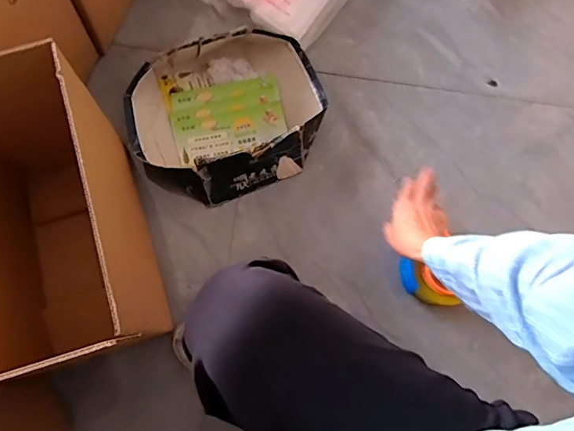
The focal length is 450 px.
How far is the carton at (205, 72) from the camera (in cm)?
82.3
